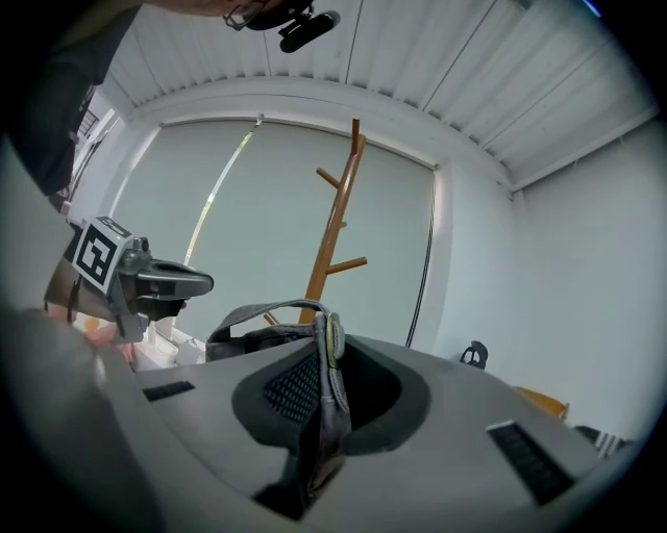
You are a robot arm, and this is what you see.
**Question:** 60 cm — is the stand located at (337, 229) closer than that to the camera?
**Answer:** Yes

**Question:** Tell me the distance from the camera to the surface at (230, 218). Report lengths in centimeters. Use a full sentence.
**Answer:** The camera sees the surface at (230, 218) at a depth of 108.2 cm.

**Question:** I need the actual distance from the surface at (426, 174) to the surface at (341, 261), not the on-screen one. Report lengths in centimeters. Use a full sentence.
**Answer:** The real-world distance between the surface at (426, 174) and the surface at (341, 261) is approximately 128.4 cm.

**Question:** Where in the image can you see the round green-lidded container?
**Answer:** I don't see any round green-lidded container in this image.

